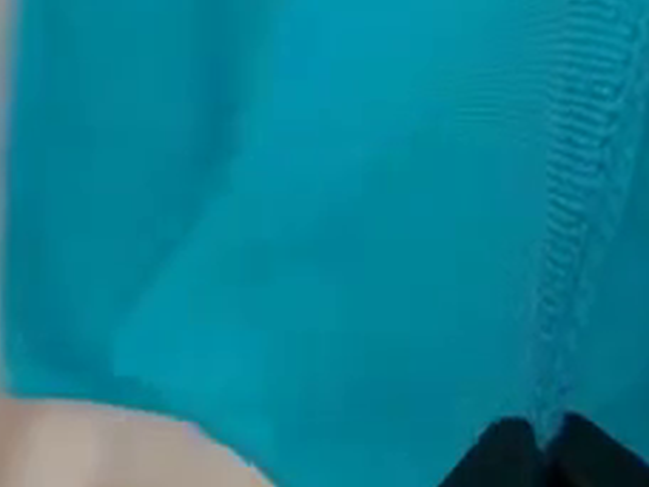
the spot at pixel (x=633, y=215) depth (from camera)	0.319 meters
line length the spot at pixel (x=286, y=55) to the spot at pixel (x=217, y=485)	0.151 meters
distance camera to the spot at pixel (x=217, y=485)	0.325 meters
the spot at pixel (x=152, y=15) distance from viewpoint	0.331 meters
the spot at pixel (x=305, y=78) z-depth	0.328 meters
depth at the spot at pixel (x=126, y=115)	0.330 meters
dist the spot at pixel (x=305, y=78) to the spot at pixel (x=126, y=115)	0.062 meters
